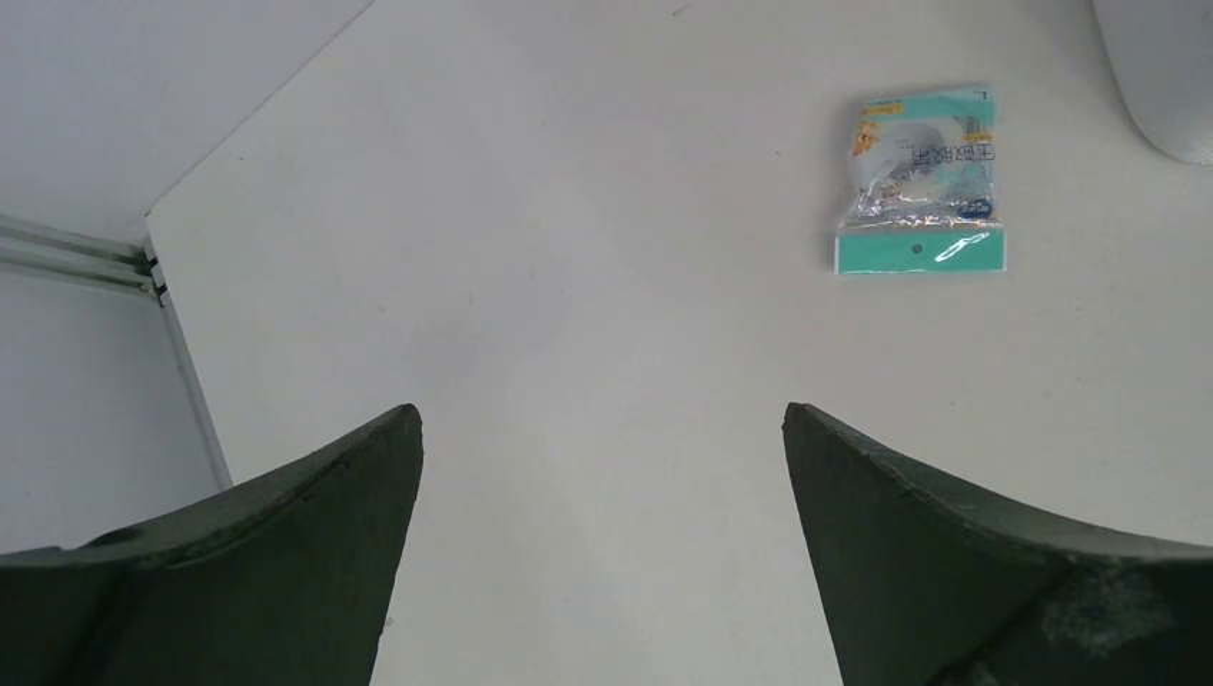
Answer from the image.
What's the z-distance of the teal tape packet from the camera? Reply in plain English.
The depth is 30.2 cm.
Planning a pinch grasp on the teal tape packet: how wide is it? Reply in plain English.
I'd say 6.4 cm.
